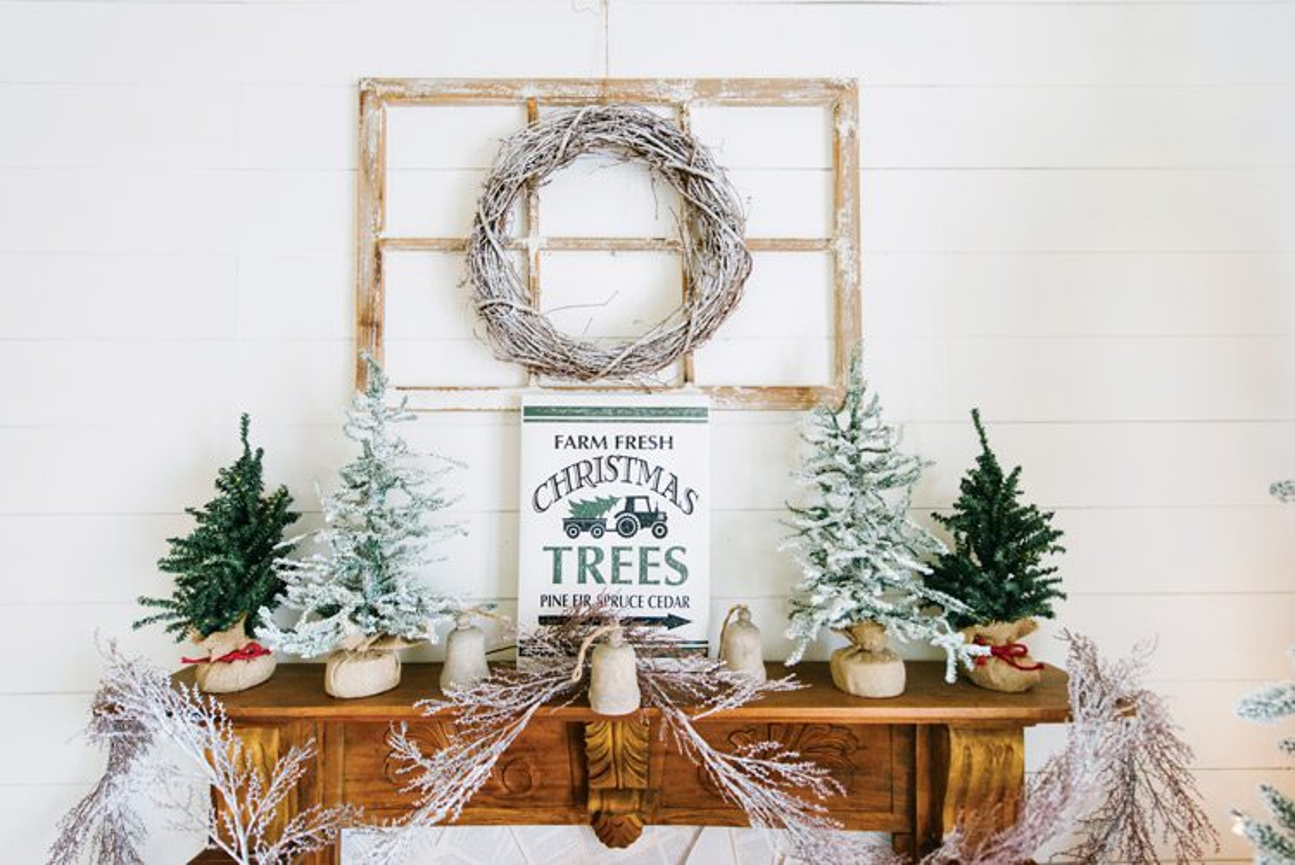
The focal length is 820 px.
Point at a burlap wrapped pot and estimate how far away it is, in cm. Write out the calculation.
Location: (363, 667)
Edge pixels: (325, 686), (411, 644)
Apparent span = √((411 − 325)² + (686 − 644)²) = 96 px
Physical span ≈ 15.8 cm
Distance from the camera = focal length × physical span / apparent span = 820 × 15.8 / 96 = 135.0 cm
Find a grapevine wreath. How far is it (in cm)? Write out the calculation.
Location: (696, 237)
Edge pixels: (482, 316), (724, 175)
Apparent span = √((724 − 482)² + (316 − 175)²) = 280 px
Physical span ≈ 51.6 cm
Distance from the camera = focal length × physical span / apparent span = 820 × 51.6 / 280 = 151.1 cm
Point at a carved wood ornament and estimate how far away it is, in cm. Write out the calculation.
Location: (619, 779)
Edge pixels: (617, 720), (620, 846)
Apparent span = √((620 − 617)² + (846 − 720)²) = 126 px
Physical span ≈ 21.0 cm
Distance from the camera = focal length × physical span / apparent span = 820 × 21.0 / 126 = 136.7 cm
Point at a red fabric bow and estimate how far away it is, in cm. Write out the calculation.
Location: (233, 655)
Edge pixels: (180, 662), (268, 650)
Apparent span = √((268 − 180)² + (662 − 650)²) = 89 px
Physical span ≈ 15.0 cm
Distance from the camera = focal length × physical span / apparent span = 820 × 15.0 / 89 = 138.2 cm
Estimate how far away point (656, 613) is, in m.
1.466
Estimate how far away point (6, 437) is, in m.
1.551
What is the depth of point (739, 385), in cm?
156.3
